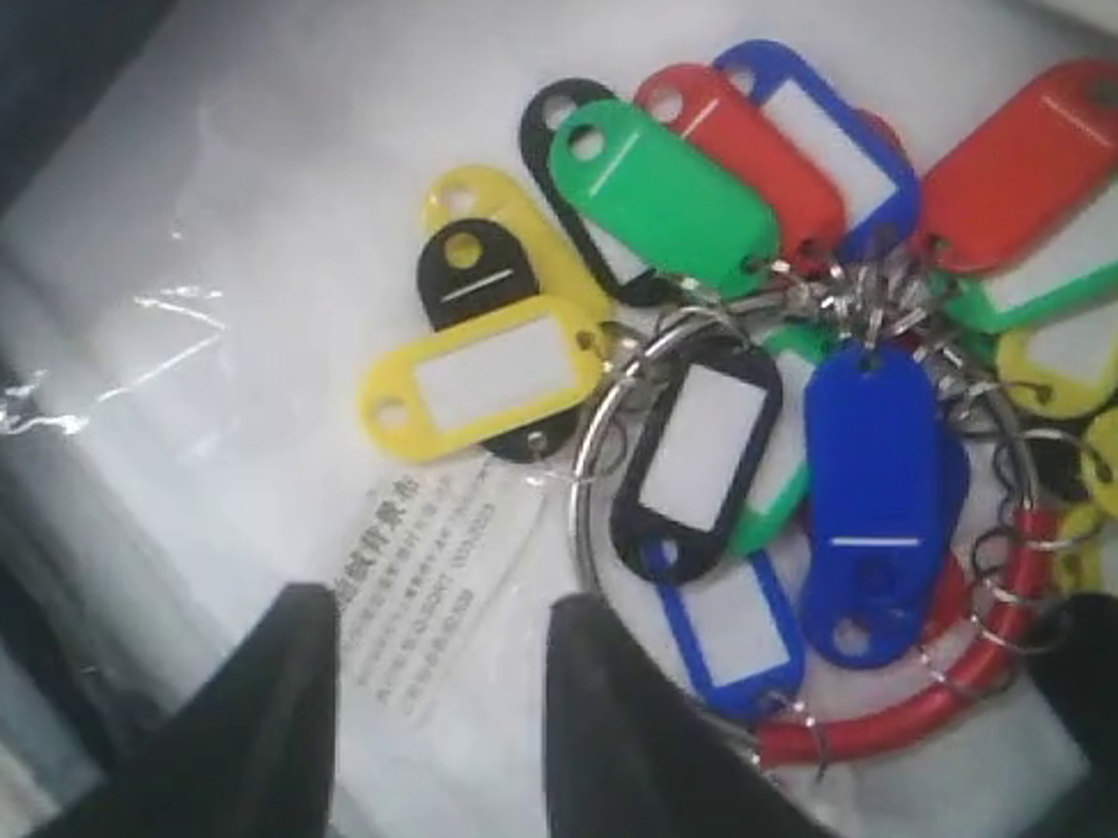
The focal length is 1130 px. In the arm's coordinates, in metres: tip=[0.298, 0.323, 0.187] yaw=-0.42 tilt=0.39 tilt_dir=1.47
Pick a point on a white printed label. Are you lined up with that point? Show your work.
White printed label: pixel (439, 540)
Spot straight below the gripper: (499, 553)
Gap right in the picture ~ -0.011 m
Gap up in the picture ~ 0.003 m
Picture right, in the arm's axes = (cos(yaw), sin(yaw)) = (cos(-0.42), sin(-0.42)) = (0.913, -0.408)
Picture up, in the arm's axes = (-sin(yaw), cos(yaw)) = (0.408, 0.913)
Move = gap right * picture right + gap up * picture up = -0.011 * (0.913, -0.408) + 0.003 * (0.408, 0.913) = (-0.009, 0.007) m
New position = tip + move = (0.298, 0.323) + (-0.009, 0.007) = (0.289, 0.330) m
Distance to move = sqrt((-0.009)**2 + 0.007**2) = 0.011 m
Lined up (within 0.02 m)? 0.011 < 0.02, so yes
